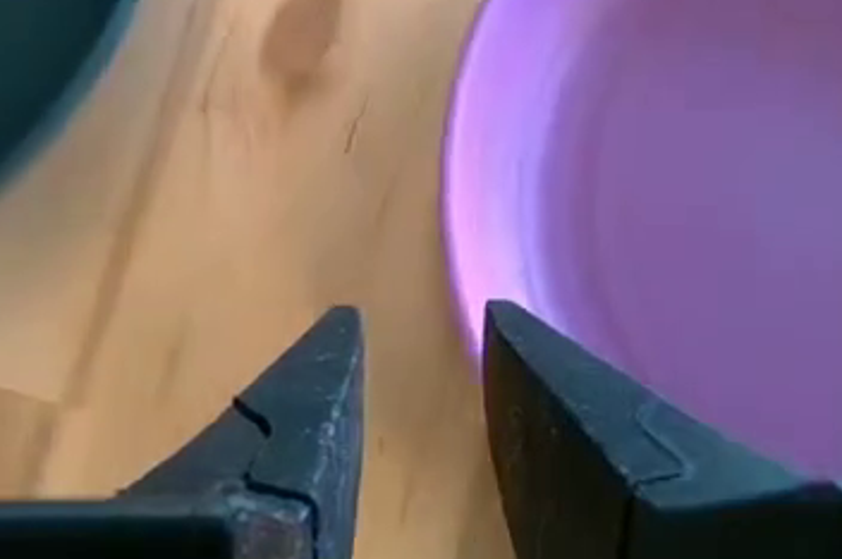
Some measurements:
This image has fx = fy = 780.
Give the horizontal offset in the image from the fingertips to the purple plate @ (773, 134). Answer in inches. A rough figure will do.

Right by 3 inches

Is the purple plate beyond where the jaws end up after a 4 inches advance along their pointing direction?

No

